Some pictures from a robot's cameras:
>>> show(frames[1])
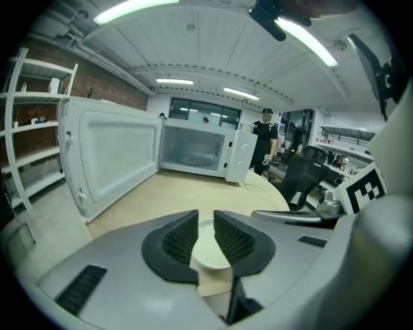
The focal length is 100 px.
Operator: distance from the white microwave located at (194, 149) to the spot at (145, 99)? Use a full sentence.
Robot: The distance of the white microwave located at (194, 149) from the spot at (145, 99) is about 496.3 centimeters.
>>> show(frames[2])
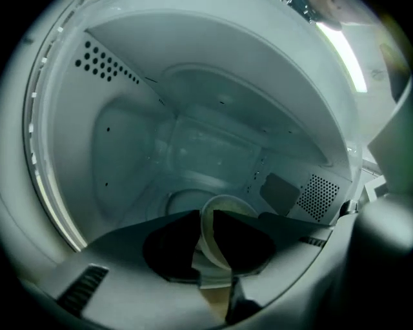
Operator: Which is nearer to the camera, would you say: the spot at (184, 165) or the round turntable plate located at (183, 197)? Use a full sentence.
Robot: Depth-wise, of the spot at (184, 165) and the round turntable plate located at (183, 197), the nearer is the round turntable plate located at (183, 197).
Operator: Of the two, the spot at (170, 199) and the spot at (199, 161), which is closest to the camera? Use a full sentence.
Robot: Between the spot at (170, 199) and the spot at (199, 161), the one more in the foreground is the spot at (170, 199).
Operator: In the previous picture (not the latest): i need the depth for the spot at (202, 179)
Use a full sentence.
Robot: Seen from the camera, the spot at (202, 179) lies at a depth of 47.1 centimeters.
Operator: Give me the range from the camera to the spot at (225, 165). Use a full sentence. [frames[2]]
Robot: The spot at (225, 165) sits 31.9 centimeters from the camera.
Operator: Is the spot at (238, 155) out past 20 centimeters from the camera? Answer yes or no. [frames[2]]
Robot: Yes.
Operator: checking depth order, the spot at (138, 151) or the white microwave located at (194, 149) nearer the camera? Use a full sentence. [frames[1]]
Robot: Depth-wise, of the spot at (138, 151) and the white microwave located at (194, 149), the nearer is the spot at (138, 151).
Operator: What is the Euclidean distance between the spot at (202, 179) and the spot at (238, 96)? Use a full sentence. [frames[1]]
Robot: The Euclidean distance from the spot at (202, 179) to the spot at (238, 96) measures 449.4 centimeters.
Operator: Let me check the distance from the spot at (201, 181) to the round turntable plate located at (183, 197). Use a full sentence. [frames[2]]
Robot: The 3D distance between the spot at (201, 181) and the round turntable plate located at (183, 197) comes to 9.9 centimeters.
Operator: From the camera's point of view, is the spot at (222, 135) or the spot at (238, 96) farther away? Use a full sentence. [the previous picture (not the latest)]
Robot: Of the spot at (238, 96) and the spot at (222, 135), the more remote from the camera is the spot at (238, 96).
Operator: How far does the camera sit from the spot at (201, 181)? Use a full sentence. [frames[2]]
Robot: Measured from the camera, the spot at (201, 181) is 30.7 centimeters away.
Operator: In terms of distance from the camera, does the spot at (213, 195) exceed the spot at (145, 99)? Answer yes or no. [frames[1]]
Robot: No.
